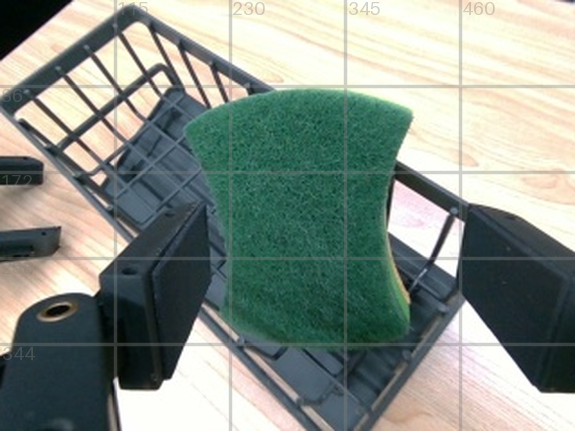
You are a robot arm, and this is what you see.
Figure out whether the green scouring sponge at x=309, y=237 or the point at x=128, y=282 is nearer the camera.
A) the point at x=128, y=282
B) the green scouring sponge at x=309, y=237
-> A) the point at x=128, y=282
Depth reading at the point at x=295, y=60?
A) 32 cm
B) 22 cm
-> A) 32 cm
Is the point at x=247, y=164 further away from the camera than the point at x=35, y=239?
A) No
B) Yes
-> A) No
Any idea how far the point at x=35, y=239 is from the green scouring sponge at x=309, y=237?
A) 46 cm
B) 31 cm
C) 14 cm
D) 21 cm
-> D) 21 cm
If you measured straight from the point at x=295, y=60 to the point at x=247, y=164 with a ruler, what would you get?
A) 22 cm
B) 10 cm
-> A) 22 cm
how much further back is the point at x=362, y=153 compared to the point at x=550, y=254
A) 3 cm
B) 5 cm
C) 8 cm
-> B) 5 cm
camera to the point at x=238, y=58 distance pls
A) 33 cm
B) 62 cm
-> A) 33 cm
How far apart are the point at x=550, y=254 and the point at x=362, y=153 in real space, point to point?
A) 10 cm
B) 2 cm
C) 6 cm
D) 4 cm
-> C) 6 cm
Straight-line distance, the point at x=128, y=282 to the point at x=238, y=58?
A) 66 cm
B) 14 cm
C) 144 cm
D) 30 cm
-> D) 30 cm
